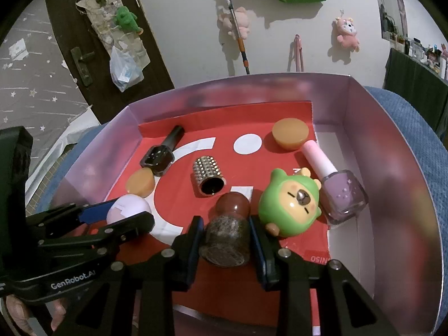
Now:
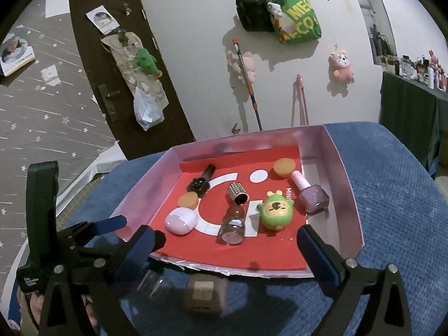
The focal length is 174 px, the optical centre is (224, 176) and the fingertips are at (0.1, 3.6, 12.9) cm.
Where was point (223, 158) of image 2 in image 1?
[196, 116]
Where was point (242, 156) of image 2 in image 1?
[224, 112]
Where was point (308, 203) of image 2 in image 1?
[335, 204]
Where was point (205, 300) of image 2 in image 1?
out of view
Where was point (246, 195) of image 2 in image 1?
[221, 180]
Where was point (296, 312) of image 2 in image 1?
out of view
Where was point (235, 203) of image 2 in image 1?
[201, 191]
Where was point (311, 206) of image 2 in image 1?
[339, 210]
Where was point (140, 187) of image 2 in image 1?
[84, 163]
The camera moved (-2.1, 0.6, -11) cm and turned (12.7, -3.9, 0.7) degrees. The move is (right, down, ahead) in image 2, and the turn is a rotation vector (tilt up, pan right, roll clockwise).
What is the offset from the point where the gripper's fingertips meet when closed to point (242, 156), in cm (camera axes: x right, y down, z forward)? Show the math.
Same point in image 1: (224, 112)
Lens distortion: small
Corrected for the turn = (224, 112) rotated by (-12.7, 3.9, -0.7) degrees = (235, 153)
Shift in x = 235 - 242 = -7 px, too small to triangulate
Depth ≈ 32.9 cm
Right of the camera = (x - centre x) × depth / focal length = (242 - 224) × 32.9 / 174 = 3.4 cm
Down from the camera = (y - centre y) × depth / focal length = (156 - 176) × 32.9 / 174 = -3.8 cm
Offset = (right, down, depth) - fingertips = (3.4, -3.8, 32.9) - (0.1, 3.6, 12.9) = (3.3, -7.4, 20.0) cm
If I closed now, would that point be between the fingertips? no
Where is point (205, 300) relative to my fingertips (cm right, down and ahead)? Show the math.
Same point in image 1: out of view, so can't triangulate
Depth ≈ 14.4 cm
Right of the camera ≈ -2.0 cm
Down from the camera ≈ 12.7 cm
Offset = (right, down, depth) - fingertips = (-2.0, 12.7, 14.4) - (0.1, 3.6, 12.9) = (-2.1, 9.1, 1.5) cm
If I closed now, would that point be between the fingertips? no
